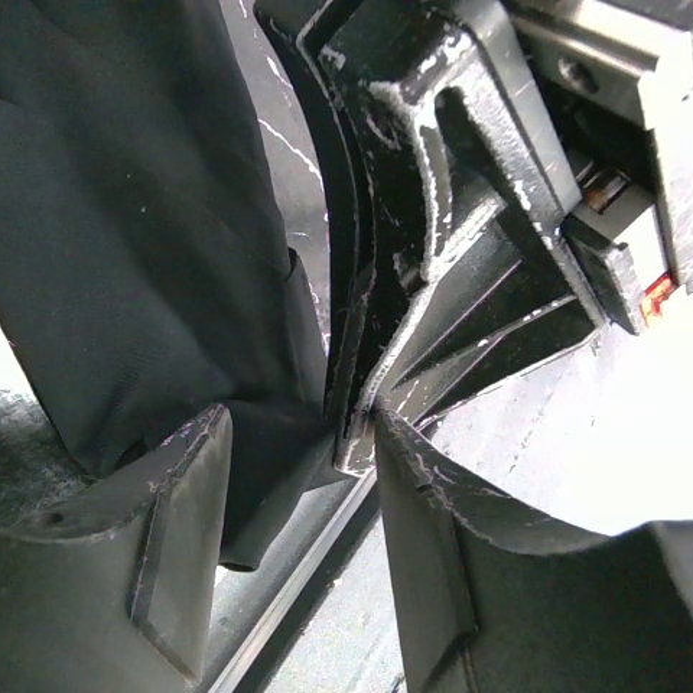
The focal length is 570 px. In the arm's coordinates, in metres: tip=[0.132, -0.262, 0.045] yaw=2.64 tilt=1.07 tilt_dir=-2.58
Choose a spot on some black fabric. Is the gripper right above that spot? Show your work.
Black fabric: pixel (90, 126)
Where the gripper would land: (277, 420)
Gap right in the image ≈ -0.044 m
Gap up in the image ≈ 0.078 m
Image right, in the arm's axes = (cos(yaw), sin(yaw)) = (cos(2.64), sin(2.64)) = (-0.877, 0.481)
Image up, in the arm's axes = (-sin(yaw), cos(yaw)) = (-0.481, -0.877)
Move = gap right · image right + gap up · image up = -0.044 · (-0.877, 0.481) + 0.078 · (-0.481, -0.877) = (0.001, -0.090) m
New position = tip + move = (0.132, -0.262) + (0.001, -0.090) = (0.133, -0.352) m
Distance to move = √(0.001² + (-0.090)²) = 0.090 m
Lined up (within 0.02 m)? 0.090 ≥ 0.02, so no
